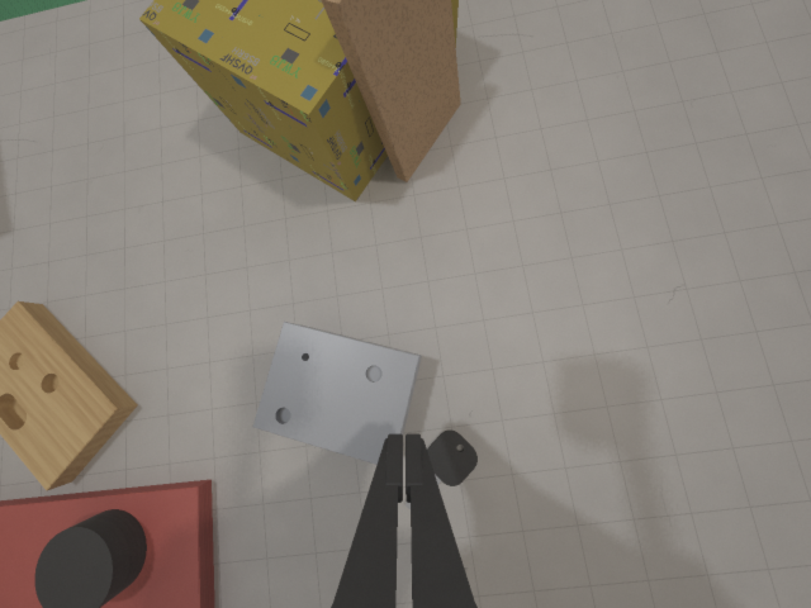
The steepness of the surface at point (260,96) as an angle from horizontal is 90 degrees.
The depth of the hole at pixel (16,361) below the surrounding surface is 0.4 cm.
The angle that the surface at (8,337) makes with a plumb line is 90 degrees.
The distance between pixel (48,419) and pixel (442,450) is 23.5 cm.
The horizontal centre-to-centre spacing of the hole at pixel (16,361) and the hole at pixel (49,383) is 2.9 cm.
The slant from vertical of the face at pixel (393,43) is 10 degrees.
